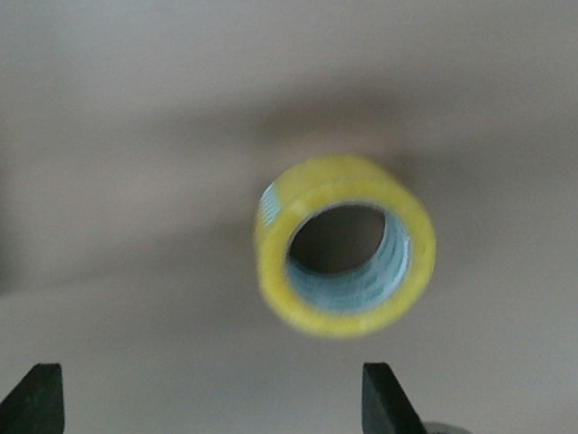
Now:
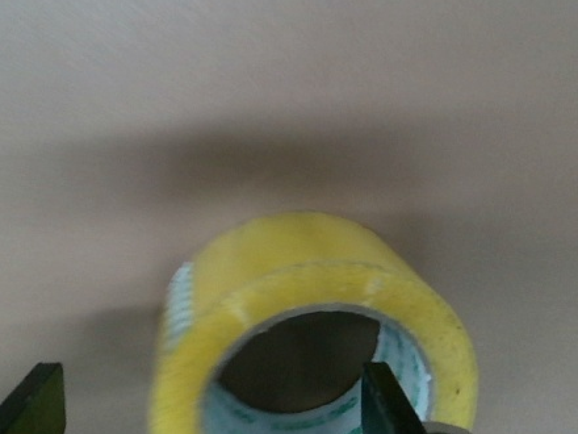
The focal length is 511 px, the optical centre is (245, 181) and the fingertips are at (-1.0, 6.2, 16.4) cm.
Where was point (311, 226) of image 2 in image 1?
[343, 160]
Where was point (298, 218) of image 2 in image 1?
[336, 157]
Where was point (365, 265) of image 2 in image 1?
[373, 179]
